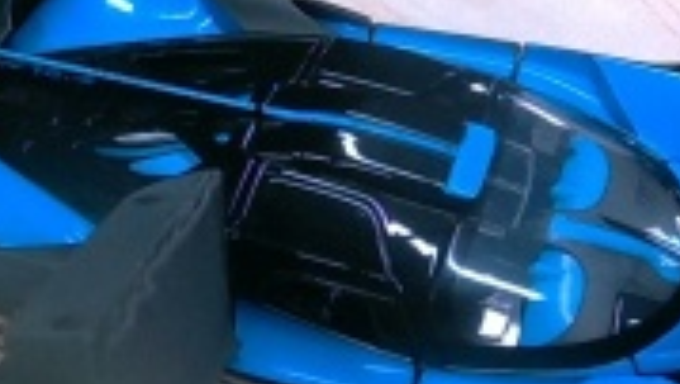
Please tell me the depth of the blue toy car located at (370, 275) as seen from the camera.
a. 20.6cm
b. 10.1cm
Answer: b
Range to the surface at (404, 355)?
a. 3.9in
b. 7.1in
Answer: a
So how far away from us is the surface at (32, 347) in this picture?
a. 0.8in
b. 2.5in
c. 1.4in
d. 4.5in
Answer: b
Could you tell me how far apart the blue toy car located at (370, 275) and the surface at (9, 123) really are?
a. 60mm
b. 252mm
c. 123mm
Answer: a
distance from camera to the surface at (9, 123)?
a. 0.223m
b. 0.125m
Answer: b
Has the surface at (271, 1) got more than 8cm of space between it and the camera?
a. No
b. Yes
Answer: b
